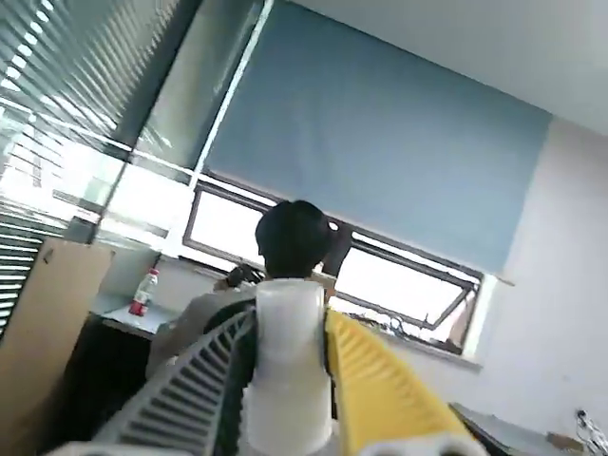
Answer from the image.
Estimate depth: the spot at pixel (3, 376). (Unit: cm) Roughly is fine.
95 cm.
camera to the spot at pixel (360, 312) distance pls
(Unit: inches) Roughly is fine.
87 in.
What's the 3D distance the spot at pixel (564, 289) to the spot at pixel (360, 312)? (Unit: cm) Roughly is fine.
111 cm.
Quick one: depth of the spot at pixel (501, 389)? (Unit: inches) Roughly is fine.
88 in.
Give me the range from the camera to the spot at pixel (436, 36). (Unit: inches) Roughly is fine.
82 in.
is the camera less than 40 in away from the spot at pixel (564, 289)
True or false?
False.
